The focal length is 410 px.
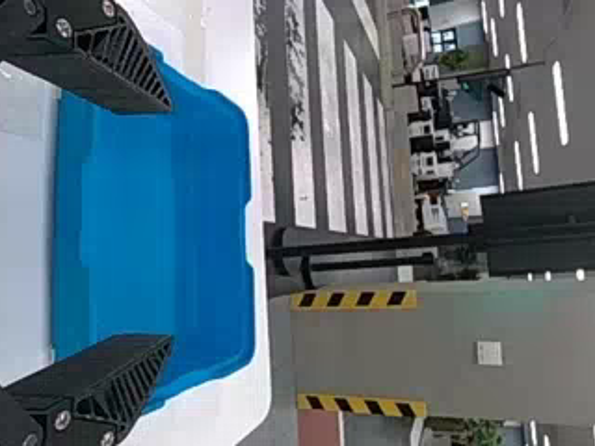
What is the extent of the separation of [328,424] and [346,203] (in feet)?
6.797

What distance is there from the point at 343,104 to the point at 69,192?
4132 mm

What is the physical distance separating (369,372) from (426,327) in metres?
0.442

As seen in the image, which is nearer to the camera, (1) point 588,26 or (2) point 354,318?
(2) point 354,318

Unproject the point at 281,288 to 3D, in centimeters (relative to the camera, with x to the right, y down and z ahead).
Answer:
(-9.6, 41.7, 256.4)

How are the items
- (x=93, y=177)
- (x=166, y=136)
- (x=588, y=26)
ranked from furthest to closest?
(x=588, y=26)
(x=166, y=136)
(x=93, y=177)

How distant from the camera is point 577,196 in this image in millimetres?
1480

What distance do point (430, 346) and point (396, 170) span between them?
559.2 cm

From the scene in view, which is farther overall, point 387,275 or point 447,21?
point 447,21

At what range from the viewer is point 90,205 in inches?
12.56

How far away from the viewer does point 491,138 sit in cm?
807.5

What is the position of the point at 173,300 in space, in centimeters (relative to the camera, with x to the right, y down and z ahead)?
(-14.8, 9.3, 49.5)

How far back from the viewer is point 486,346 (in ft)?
7.101

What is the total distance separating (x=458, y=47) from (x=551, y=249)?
7.913 metres

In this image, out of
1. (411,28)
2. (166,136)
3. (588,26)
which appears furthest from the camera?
(411,28)

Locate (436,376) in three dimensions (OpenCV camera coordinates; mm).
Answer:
(789, 873, 2253)

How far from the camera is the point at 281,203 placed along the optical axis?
8.708 ft

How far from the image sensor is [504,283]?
2.313 metres

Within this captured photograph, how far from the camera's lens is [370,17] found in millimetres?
6363

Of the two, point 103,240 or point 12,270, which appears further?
point 103,240

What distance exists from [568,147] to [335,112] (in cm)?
413.5

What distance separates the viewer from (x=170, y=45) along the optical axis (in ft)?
1.699

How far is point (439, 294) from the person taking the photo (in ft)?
7.479
